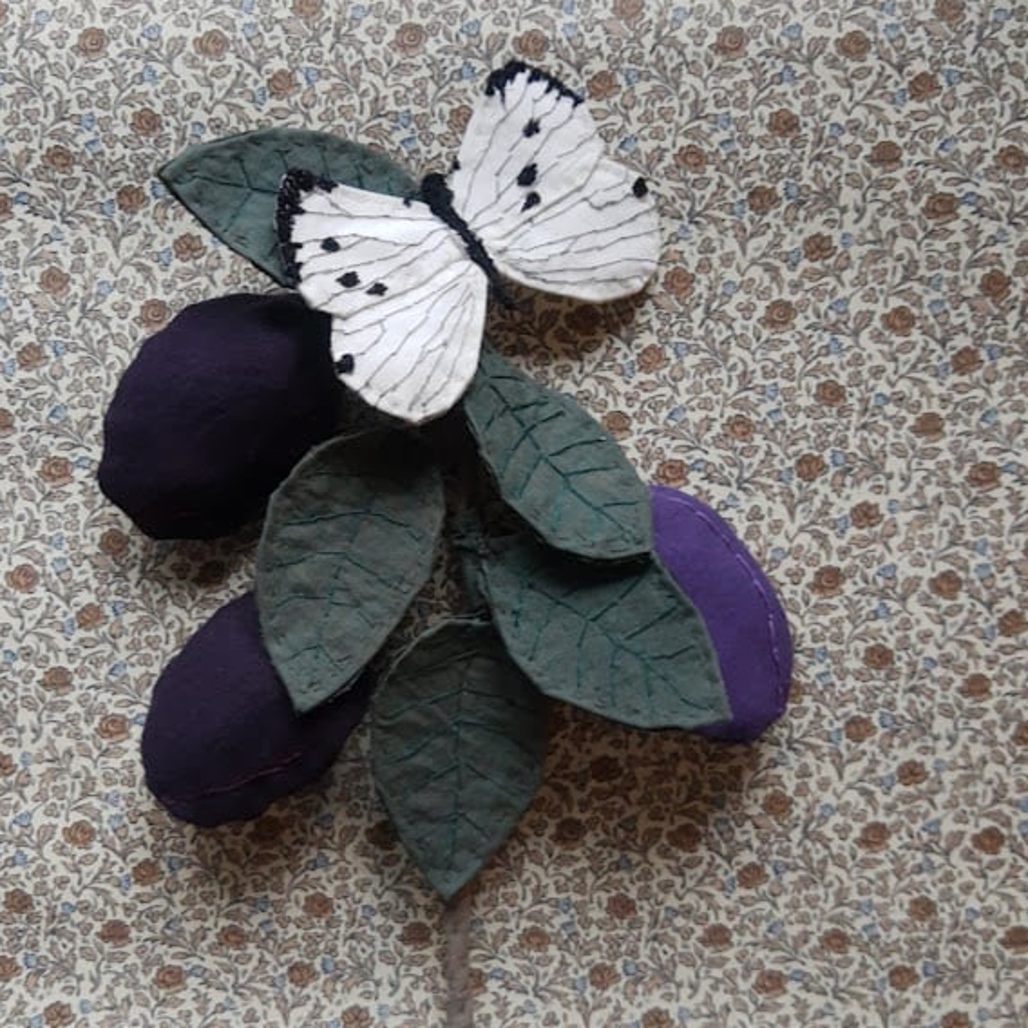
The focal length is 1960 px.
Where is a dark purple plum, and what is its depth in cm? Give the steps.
Position in the image: (218, 413)
Opposite edges: (129, 514), (310, 310)
Apparent size = √((310 - 129)² + (514 - 310)²) = 273 px
Actual size ≈ 5.8 cm
Depth = focal length × actual size / apparent size = 1960 × 5.8 / 273 = 41.6 cm
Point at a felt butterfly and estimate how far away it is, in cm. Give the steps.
Position in the image: (467, 243)
Opposite edges: (333, 319), (616, 163)
Apparent size = √((616 - 333)² + (319 - 163)²) = 323 px
Actual size ≈ 6.9 cm
Depth = focal length × actual size / apparent size = 1960 × 6.9 / 323 = 41.9 cm
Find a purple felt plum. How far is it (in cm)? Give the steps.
Position in the image: (728, 610)
Opposite edges: (675, 489), (773, 723)
Apparent size = √((773 - 675)² + (723 - 489)²) = 254 px
Actual size ≈ 5.4 cm
Depth = focal length × actual size / apparent size = 1960 × 5.4 / 254 = 41.7 cm
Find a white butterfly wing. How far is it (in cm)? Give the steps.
Position in the image: (386, 294)
Opposite edges: (304, 172), (456, 400)
Apparent size = √((456 - 304)² + (400 - 172)²) = 274 px
Actual size ≈ 5.7 cm
Depth = focal length × actual size / apparent size = 1960 × 5.7 / 274 = 40.8 cm
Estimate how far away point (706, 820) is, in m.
0.440
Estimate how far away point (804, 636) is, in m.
0.439
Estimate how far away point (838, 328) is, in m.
0.439
